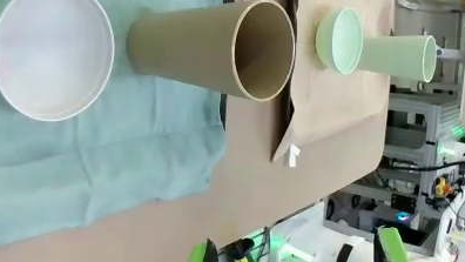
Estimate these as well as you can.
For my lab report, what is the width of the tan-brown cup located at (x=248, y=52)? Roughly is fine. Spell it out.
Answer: Sixty-nine millimetres.
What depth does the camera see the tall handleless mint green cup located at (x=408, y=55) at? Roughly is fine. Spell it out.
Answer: Seven hundred twenty-four millimetres.
